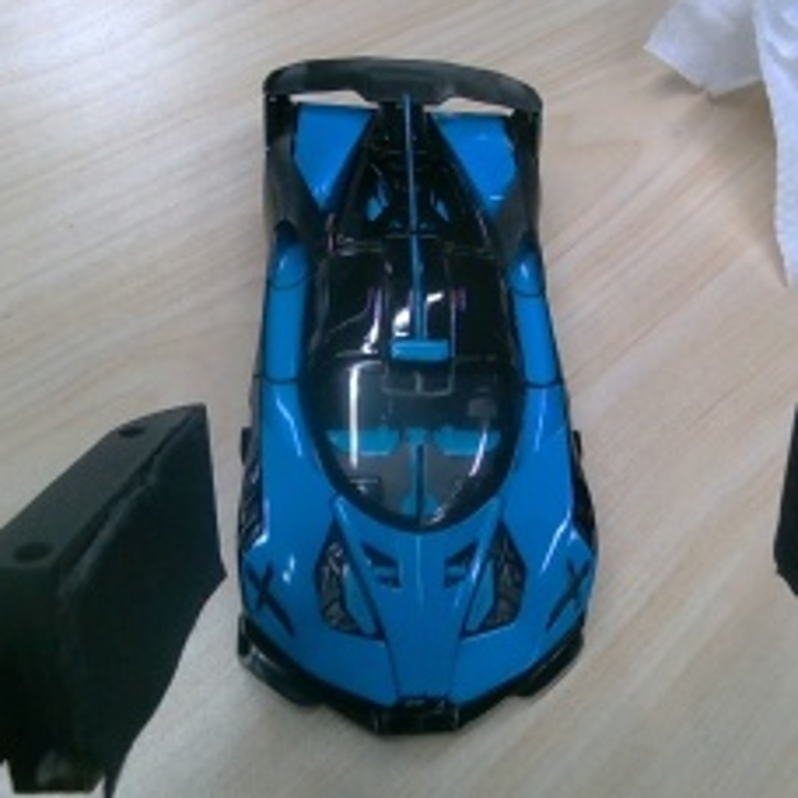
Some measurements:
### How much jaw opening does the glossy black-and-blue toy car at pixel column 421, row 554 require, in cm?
Approx. 6.3 cm

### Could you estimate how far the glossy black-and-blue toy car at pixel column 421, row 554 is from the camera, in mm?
Approx. 138 mm

